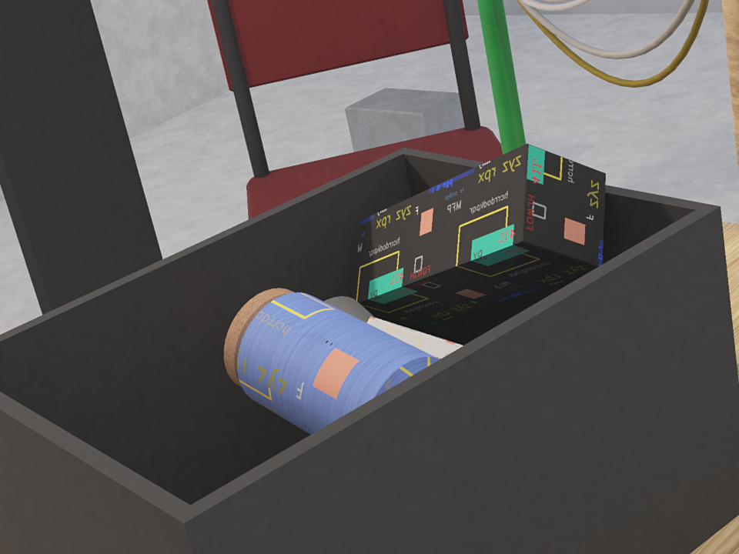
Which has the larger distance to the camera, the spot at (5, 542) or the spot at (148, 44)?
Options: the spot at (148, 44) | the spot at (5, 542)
the spot at (148, 44)
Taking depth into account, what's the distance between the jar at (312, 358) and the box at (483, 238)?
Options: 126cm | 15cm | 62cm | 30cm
15cm
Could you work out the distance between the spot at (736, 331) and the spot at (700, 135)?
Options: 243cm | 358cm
243cm
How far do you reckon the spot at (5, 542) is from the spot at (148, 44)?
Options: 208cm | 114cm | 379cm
379cm
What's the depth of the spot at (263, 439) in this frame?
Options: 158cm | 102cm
102cm
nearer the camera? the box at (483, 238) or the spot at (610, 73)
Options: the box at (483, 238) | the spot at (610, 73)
the box at (483, 238)
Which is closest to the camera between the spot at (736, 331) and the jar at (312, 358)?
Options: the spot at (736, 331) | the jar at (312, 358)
the jar at (312, 358)
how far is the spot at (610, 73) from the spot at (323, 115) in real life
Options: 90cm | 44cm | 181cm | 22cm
90cm
